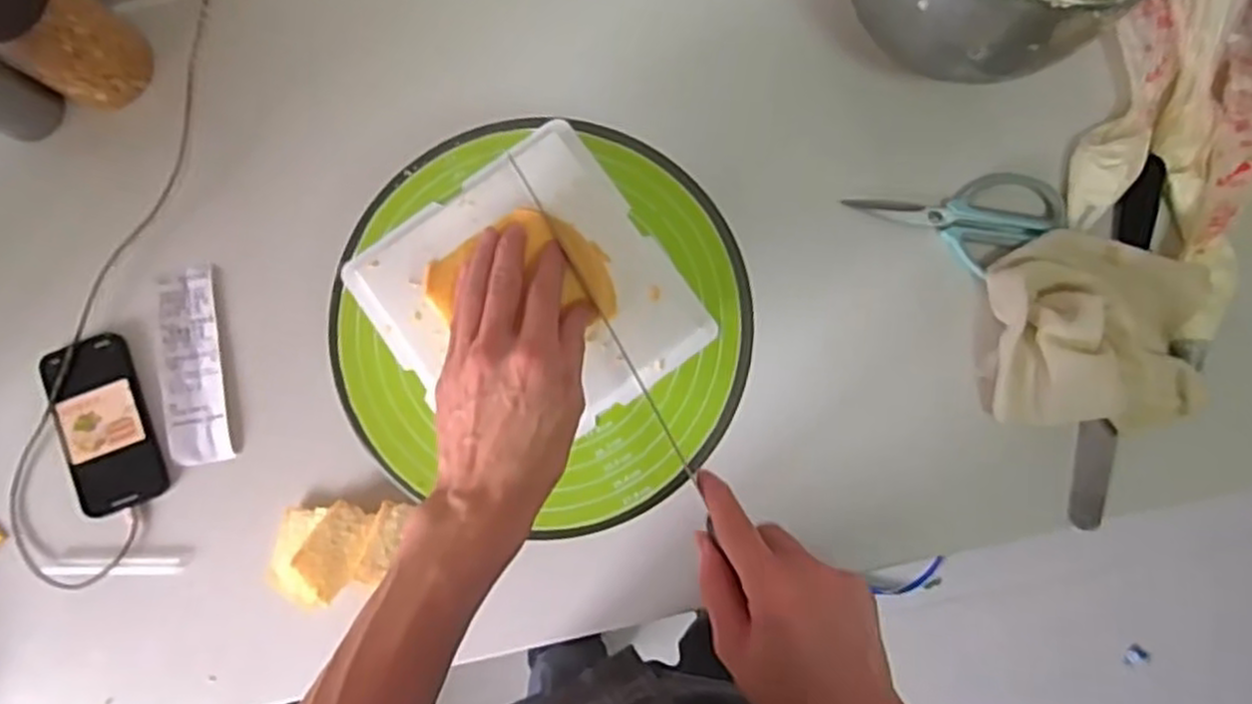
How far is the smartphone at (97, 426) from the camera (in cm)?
65.6
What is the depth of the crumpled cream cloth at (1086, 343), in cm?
62.2
